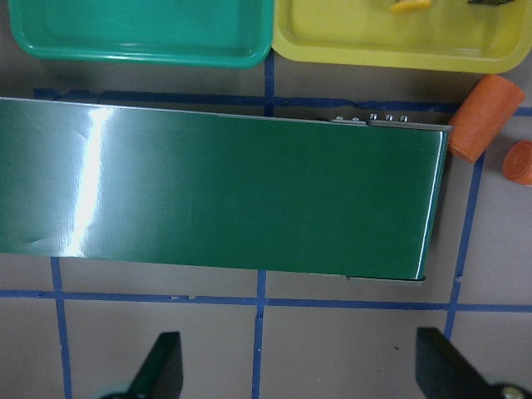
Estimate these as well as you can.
the yellow tray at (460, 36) observed depth: 395 millimetres
the yellow tray sideways correction: right by 186 millimetres
Up or down in image to aim the fingers at the yellow tray: up
